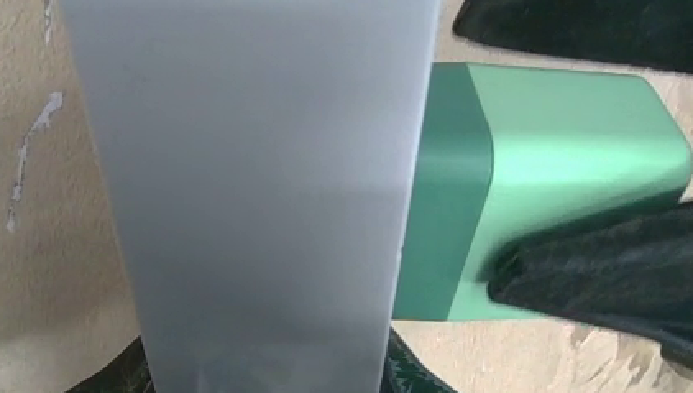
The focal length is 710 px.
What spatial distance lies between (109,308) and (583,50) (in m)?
0.118

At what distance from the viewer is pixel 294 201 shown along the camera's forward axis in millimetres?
70

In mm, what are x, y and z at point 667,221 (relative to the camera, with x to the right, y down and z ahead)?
(44, 3, 99)

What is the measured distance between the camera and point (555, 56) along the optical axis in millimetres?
145

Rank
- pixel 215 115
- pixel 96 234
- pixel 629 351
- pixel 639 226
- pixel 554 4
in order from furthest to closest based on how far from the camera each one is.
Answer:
pixel 629 351 → pixel 96 234 → pixel 554 4 → pixel 639 226 → pixel 215 115

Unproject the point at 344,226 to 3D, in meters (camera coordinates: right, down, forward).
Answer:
(0.000, 0.003, 0.073)

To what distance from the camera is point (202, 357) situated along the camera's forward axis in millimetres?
87

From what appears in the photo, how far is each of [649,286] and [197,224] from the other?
6.7 centimetres

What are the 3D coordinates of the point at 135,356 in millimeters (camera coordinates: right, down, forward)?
(-33, 25, 110)

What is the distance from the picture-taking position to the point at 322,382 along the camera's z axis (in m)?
0.093

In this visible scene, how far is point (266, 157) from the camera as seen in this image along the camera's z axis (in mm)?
66

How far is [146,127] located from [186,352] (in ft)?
0.115

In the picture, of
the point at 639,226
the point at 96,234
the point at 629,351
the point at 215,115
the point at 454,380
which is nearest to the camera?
the point at 215,115

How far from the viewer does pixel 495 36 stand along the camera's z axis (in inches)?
5.47

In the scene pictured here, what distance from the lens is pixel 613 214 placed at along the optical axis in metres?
0.107

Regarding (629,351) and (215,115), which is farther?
(629,351)

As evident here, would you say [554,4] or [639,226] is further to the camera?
[554,4]

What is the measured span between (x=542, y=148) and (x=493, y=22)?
0.043 meters

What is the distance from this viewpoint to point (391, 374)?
4.05 inches

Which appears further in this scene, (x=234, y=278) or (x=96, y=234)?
(x=96, y=234)

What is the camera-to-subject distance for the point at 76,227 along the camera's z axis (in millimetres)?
151

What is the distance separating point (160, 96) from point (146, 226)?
0.64 inches
